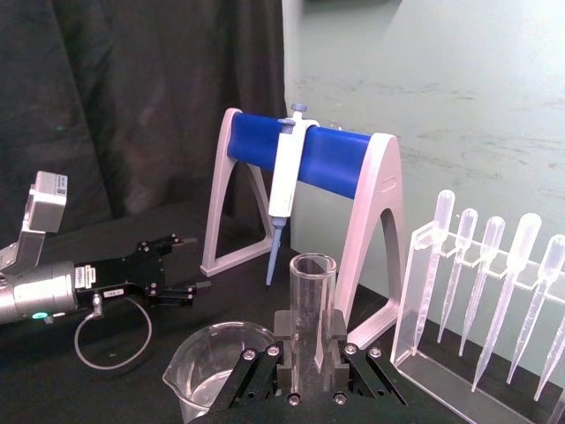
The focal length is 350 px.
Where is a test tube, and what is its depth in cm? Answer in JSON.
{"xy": [312, 269], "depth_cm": 14.2}
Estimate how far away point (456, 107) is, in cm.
65.4
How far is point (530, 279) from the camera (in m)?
0.289
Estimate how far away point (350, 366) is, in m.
0.134
